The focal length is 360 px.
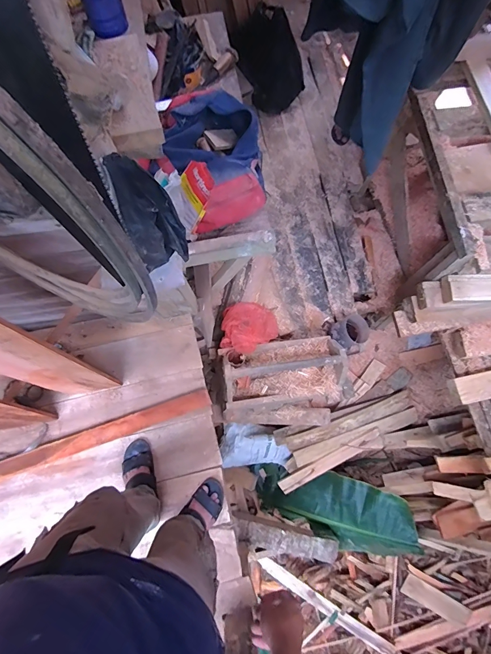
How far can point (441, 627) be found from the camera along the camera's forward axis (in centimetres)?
209.7

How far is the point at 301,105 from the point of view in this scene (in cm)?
214.8

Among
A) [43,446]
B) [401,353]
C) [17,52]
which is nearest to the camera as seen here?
[17,52]

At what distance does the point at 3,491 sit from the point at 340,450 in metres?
1.67

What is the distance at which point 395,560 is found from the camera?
2.05 meters

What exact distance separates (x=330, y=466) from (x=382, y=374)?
0.65 metres

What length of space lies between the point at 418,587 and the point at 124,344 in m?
2.20

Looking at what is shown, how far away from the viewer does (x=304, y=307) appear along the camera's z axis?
1.82 metres

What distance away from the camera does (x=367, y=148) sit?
657 millimetres

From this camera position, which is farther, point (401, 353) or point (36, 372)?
point (401, 353)

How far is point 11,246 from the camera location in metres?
0.82

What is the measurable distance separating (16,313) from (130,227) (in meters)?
0.81

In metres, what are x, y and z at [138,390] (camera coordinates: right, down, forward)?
(-0.392, 0.232, 1.338)

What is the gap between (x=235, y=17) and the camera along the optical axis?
2.04 metres

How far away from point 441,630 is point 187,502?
1.98 meters

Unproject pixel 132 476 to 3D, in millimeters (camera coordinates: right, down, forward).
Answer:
(-379, 502, 1223)

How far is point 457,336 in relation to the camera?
1724mm

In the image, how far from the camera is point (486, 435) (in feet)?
5.57

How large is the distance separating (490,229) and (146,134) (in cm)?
167.6

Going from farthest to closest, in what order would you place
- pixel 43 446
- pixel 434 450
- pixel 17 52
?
pixel 434 450 → pixel 43 446 → pixel 17 52

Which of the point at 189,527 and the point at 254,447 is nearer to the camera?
the point at 189,527

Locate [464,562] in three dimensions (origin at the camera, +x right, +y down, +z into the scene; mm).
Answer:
(1236, 1328, 2058)

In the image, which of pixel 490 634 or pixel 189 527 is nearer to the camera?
pixel 189 527
